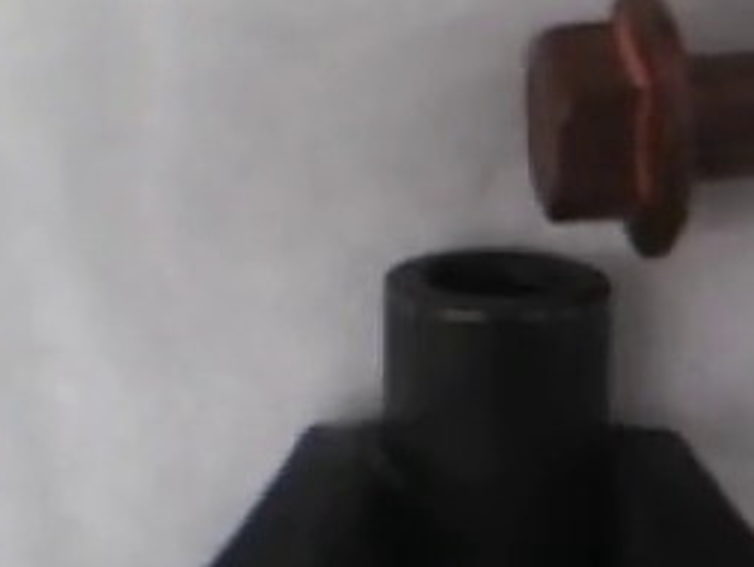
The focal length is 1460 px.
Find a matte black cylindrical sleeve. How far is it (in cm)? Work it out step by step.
Position in the image: (497, 440)
Edges: (387, 494), (607, 494)
Size in the image = 607 − 387 = 220 px
Actual size ≈ 1.6 cm
Distance from the camera = focal length × actual size ÷ size in the image = 1460 × 1.6 ÷ 220 = 10.6 cm
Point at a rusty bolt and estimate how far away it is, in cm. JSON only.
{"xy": [636, 120], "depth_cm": 9.5}
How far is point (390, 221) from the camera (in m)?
0.115
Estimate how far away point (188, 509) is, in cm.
11.8
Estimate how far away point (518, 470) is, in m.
0.103
